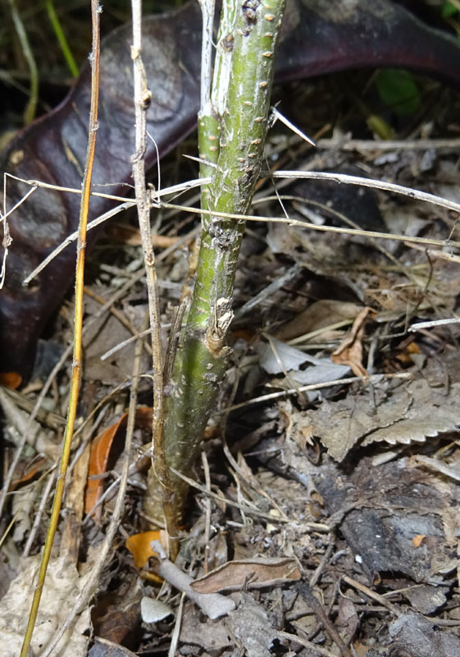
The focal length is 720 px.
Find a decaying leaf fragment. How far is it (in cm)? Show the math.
Location: (248, 575)
Opposite edges: (190, 585), (298, 567)
Size in the image = √((298 − 190)² + (585 − 567)²) = 109 px
Real size ≈ 3.6 cm
Distance = focal length × real size / size in the image = 720 × 3.6 / 109 = 23.8 cm
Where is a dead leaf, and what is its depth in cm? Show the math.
Location: (104, 454)
Opposite edges: (84, 512), (141, 406)
Size in the image = √((141 − 84)² + (512 − 406)²) = 120 px
Real size ≈ 4.4 cm
Distance = focal length × real size / size in the image = 720 × 4.4 / 120 = 26.4 cm
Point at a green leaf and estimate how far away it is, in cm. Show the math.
Location: (398, 90)
Opposite edges: (380, 71), (416, 110)
Size in the image = √((416 − 380)² + (110 − 71)²) = 53 px
Real size ≈ 2.7 cm
Distance = focal length × real size / size in the image = 720 × 2.7 / 53 = 36.7 cm
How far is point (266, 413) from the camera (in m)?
0.269
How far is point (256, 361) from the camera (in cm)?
27.9
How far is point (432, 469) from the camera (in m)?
0.242
